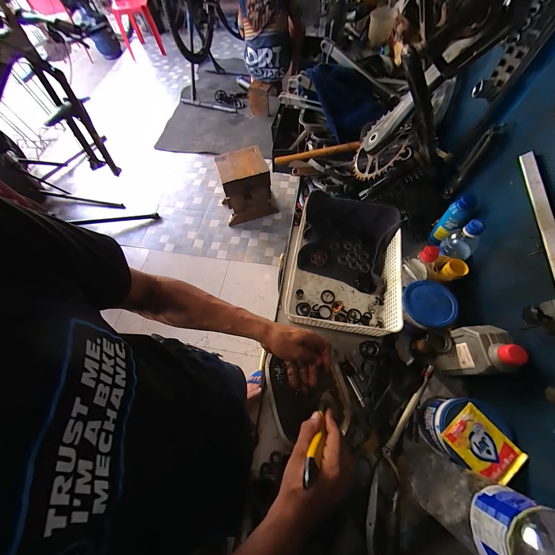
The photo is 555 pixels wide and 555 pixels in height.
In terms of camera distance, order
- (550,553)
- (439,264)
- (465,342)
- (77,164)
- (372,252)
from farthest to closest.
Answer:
(77,164)
(372,252)
(439,264)
(465,342)
(550,553)

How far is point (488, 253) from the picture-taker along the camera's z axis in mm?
490

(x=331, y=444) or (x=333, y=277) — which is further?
(x=333, y=277)

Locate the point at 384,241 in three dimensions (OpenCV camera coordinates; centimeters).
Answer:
(27.3, -9.3, 59.9)

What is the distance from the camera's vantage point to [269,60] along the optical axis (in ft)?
6.338

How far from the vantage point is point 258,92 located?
6.896ft

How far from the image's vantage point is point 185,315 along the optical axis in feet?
1.371

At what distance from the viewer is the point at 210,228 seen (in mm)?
1743

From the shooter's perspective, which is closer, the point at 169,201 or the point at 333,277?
the point at 333,277

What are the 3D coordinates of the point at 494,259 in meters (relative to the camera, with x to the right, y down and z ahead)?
(0.442, -0.036, 0.477)

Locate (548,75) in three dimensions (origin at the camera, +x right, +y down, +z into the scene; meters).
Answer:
(0.472, -0.352, 0.406)

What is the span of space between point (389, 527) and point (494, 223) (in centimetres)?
59.5

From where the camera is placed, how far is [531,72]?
1.430 feet

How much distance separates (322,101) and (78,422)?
0.915 metres

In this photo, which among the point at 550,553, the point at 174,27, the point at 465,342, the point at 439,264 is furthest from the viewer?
the point at 174,27

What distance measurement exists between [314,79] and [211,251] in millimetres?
1211

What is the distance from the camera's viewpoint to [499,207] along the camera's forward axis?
18.52 inches

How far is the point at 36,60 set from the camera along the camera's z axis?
100.6cm

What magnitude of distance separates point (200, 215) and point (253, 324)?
1.598m

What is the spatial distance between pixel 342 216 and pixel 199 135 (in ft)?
6.778

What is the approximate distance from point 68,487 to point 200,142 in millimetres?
2461

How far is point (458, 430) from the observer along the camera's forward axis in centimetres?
38.2

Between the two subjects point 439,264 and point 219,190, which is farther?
point 219,190
